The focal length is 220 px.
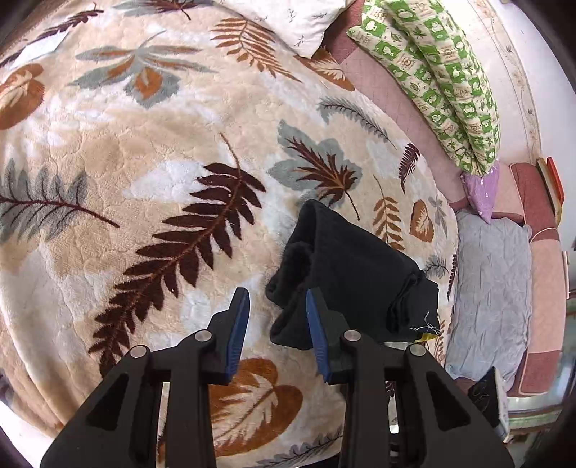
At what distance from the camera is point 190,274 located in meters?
0.155

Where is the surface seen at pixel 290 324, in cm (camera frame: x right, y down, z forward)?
(1.1, 6.9, 16.4)

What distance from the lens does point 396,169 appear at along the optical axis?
39.7 centimetres

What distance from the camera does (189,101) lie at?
174 mm

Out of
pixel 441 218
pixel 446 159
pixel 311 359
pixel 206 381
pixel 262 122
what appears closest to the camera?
pixel 206 381

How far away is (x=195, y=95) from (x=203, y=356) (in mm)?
221

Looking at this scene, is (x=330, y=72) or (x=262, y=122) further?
(x=330, y=72)

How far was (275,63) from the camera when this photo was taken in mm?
260

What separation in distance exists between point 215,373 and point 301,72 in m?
0.393

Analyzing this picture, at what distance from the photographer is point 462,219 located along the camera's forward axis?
0.603m

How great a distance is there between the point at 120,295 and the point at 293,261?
14.0cm

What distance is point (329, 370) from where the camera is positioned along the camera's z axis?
0.066m

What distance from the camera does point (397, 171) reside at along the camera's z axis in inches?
15.78

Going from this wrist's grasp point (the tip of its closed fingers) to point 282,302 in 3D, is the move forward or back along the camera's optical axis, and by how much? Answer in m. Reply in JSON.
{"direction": "forward", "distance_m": 0.055}

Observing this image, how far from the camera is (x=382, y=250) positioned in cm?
26.0

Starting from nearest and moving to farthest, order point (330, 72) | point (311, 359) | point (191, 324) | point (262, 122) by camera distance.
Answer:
point (191, 324)
point (311, 359)
point (262, 122)
point (330, 72)

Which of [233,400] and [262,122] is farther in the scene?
[262,122]

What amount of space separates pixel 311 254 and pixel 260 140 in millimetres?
130

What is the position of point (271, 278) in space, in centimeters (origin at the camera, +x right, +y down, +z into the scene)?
(-0.5, 3.7, 19.5)

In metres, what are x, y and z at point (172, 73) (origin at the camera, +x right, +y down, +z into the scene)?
(-0.110, -0.171, 0.167)

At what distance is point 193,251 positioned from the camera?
15.9 centimetres

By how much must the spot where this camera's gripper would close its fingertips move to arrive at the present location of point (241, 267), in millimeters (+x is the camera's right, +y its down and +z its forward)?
(-29, -9, 51)

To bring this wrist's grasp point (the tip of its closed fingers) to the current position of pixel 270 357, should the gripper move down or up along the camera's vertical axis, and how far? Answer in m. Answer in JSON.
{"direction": "down", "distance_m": 0.074}

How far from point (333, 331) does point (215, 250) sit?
11.6cm

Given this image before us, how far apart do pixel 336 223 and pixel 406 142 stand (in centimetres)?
44.1

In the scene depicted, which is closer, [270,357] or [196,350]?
[196,350]

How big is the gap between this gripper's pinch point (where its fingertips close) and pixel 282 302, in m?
0.060
